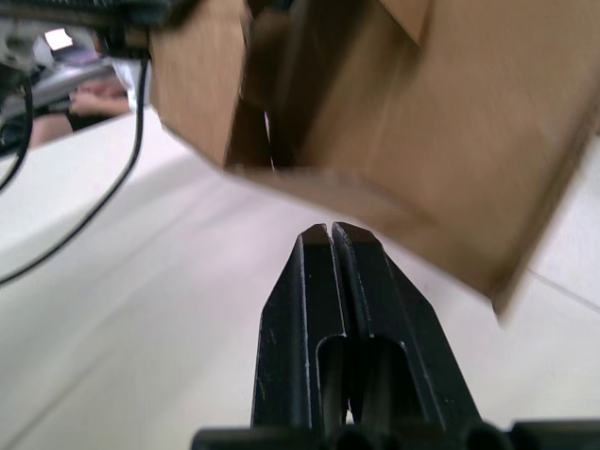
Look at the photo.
Seen from the camera, the surface at [371, 319] lies at a depth of 6.2 centimetres.
Measured from the camera, the surface at [153, 53] is 14.7 centimetres away.
Looking through the camera, the surface at [315, 266] is about 7.3 centimetres away.
The surface at [371, 294] appears at a camera distance of 6.6 centimetres.
